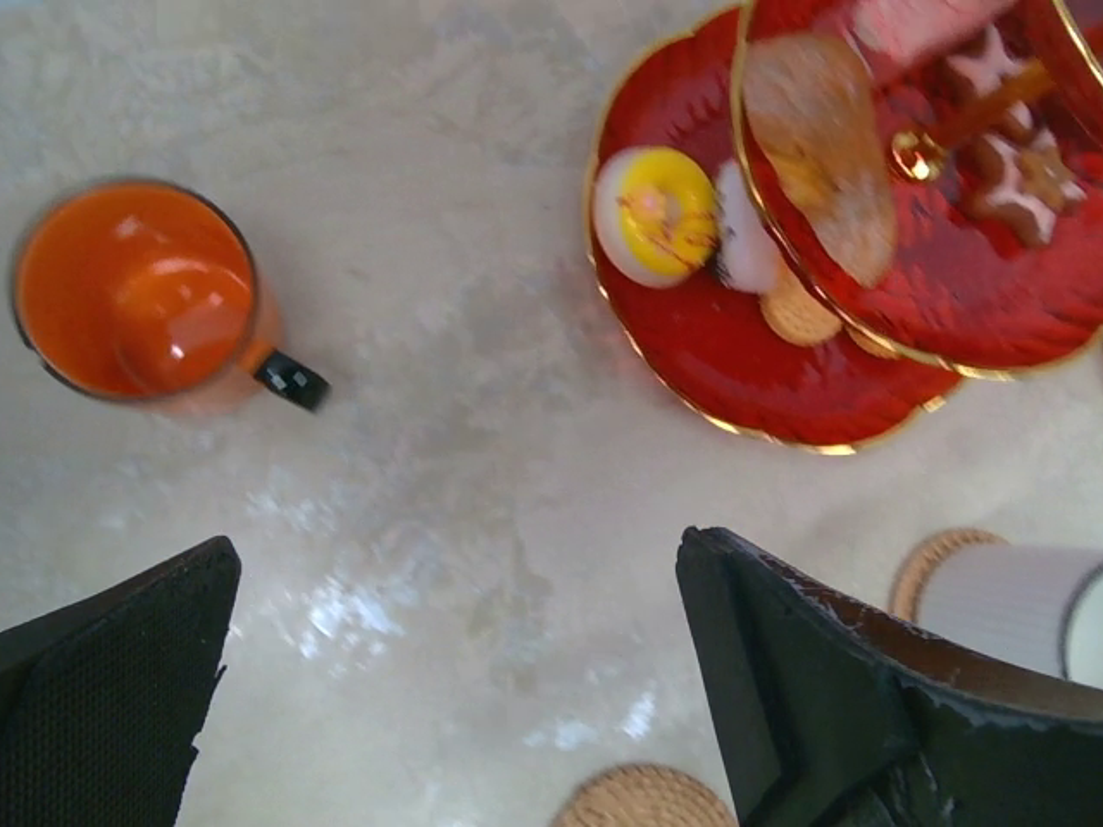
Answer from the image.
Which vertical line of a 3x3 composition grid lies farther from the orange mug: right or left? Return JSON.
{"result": "right"}
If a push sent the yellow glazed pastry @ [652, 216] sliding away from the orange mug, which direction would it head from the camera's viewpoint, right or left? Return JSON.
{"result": "right"}
